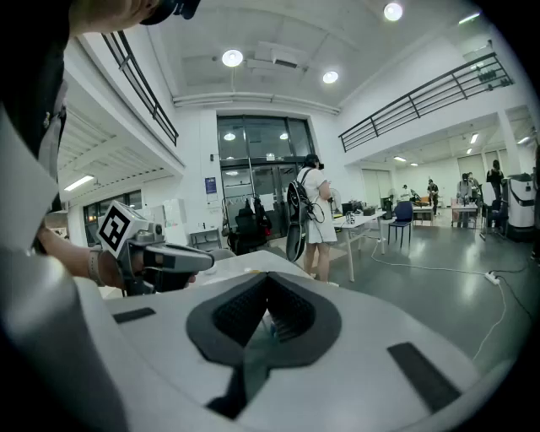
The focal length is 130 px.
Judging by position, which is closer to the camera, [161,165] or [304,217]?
[304,217]

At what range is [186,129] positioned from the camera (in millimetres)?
3202

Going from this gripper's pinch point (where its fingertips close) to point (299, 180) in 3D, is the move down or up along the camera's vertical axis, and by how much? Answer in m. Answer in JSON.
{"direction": "up", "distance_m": 0.414}

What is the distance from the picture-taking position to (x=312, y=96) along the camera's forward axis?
3631 mm

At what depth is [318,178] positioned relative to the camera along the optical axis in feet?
4.171

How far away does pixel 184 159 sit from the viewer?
3.198m

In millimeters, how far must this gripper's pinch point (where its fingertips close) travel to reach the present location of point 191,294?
61

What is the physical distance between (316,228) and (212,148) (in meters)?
3.756

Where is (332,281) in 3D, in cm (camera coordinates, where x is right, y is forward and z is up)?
(85.9, 151.1, -96.0)

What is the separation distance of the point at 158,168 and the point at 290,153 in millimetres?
4372

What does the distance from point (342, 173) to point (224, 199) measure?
4.435 m

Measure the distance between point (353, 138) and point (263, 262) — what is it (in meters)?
5.643

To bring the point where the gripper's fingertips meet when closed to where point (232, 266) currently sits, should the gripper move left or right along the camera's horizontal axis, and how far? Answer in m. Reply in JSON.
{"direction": "left", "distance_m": 0.244}

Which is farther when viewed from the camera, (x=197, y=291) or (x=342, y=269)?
(x=342, y=269)

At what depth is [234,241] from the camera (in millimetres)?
3400

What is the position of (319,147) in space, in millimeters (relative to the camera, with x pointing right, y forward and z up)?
(1896, 4339, 2428)

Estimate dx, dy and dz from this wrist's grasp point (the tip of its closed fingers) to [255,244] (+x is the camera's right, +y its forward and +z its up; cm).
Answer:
(-28.9, 252.4, -64.4)

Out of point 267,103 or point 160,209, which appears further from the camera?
point 267,103

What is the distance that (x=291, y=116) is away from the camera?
4.348m

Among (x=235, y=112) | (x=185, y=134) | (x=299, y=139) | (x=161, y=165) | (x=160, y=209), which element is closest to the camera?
(x=161, y=165)

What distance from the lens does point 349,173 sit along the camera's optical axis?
4.598m

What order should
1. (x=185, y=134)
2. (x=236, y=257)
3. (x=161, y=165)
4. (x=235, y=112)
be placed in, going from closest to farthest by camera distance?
(x=236, y=257), (x=161, y=165), (x=185, y=134), (x=235, y=112)

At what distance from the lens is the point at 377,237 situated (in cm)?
242.8

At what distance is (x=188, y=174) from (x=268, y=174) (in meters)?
2.519

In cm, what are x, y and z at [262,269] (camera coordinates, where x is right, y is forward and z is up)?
(-3.8, 71.5, -34.6)

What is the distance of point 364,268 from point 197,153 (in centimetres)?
476.0

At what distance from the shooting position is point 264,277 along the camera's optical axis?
3.85 inches
